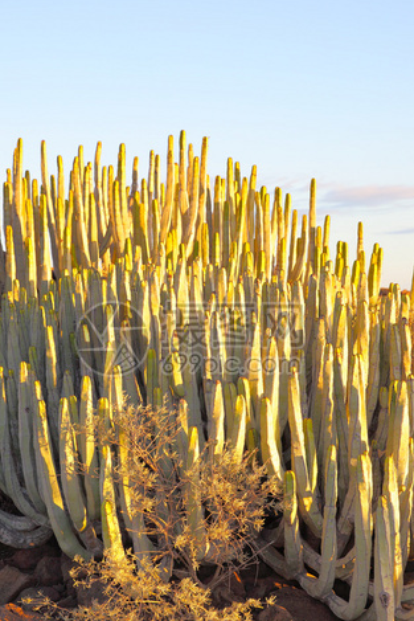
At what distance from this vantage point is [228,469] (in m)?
4.23

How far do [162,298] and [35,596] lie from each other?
2361 millimetres

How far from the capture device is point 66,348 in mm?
5694

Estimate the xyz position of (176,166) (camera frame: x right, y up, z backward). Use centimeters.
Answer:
(-37, 176, -896)

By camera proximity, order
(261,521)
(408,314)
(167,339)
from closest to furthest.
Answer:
(261,521)
(167,339)
(408,314)

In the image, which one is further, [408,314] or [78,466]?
[408,314]

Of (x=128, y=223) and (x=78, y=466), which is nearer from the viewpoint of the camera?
(x=78, y=466)

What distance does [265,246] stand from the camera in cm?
852

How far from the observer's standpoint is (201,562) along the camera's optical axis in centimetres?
449

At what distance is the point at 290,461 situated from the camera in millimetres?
5154

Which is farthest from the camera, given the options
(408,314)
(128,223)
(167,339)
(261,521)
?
(128,223)

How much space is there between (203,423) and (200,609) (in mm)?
1222

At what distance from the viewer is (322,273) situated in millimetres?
6069

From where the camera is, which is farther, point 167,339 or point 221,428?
point 167,339

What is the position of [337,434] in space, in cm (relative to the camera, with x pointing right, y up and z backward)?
(87, -82, -481)

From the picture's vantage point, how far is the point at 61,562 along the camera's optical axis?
16.1 ft

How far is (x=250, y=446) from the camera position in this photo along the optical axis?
4.75 metres

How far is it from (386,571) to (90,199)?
5.58m

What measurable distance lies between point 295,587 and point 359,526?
0.94m

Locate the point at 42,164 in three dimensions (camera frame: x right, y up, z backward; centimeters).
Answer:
(-200, 178, -891)

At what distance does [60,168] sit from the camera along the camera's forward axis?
8728mm

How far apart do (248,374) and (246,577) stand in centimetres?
136

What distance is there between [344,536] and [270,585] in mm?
582
